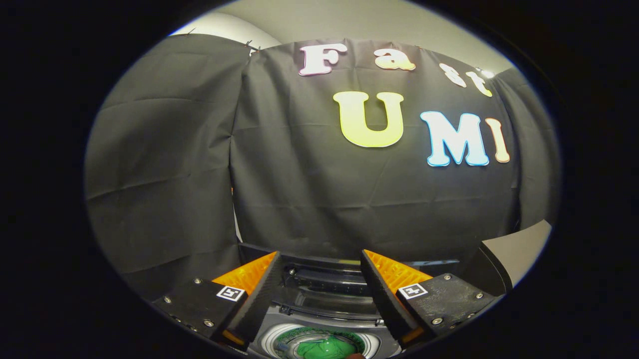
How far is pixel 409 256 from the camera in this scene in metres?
0.65

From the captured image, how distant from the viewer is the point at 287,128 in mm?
664

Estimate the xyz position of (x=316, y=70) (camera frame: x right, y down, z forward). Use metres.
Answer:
(-0.040, -0.696, 0.648)

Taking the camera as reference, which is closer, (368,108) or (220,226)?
(220,226)

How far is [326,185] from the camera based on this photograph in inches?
26.57

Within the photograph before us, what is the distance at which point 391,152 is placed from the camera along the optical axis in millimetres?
654

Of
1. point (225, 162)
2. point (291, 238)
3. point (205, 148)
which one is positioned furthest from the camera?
point (291, 238)

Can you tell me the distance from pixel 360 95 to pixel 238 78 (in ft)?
2.24

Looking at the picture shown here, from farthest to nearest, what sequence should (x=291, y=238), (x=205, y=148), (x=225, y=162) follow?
(x=291, y=238), (x=225, y=162), (x=205, y=148)

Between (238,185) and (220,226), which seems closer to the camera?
(220,226)

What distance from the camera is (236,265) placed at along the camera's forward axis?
0.58 m

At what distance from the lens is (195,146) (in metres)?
0.49

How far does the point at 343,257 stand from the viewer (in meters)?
0.71

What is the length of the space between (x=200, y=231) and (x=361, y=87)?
3.364 ft

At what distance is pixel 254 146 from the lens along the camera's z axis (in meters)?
0.64

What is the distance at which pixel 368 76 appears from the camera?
63.1 centimetres

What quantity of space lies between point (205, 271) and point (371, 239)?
0.77 m

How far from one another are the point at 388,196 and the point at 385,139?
11.08 inches

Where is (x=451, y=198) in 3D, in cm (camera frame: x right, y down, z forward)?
(59.3, 6.7, 59.2)

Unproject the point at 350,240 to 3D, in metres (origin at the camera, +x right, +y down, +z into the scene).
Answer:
(0.119, 0.282, 0.696)

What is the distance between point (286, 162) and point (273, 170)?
0.220 feet

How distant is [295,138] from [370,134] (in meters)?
0.32
